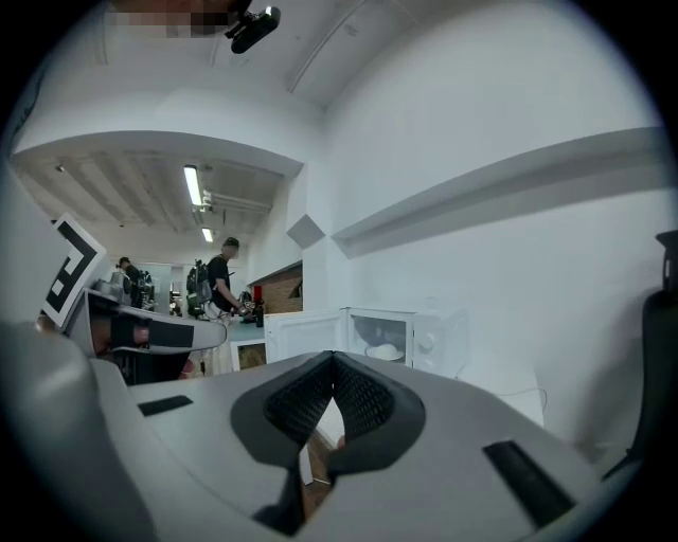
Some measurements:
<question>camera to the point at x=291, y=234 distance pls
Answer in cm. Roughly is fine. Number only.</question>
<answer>134</answer>
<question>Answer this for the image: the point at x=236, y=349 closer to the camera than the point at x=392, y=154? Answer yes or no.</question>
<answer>no</answer>
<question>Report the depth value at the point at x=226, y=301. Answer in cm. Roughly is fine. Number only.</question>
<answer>158</answer>
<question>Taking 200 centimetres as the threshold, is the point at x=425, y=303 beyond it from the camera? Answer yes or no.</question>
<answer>no</answer>
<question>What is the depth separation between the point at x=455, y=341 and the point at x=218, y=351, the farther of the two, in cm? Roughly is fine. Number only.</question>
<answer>93</answer>
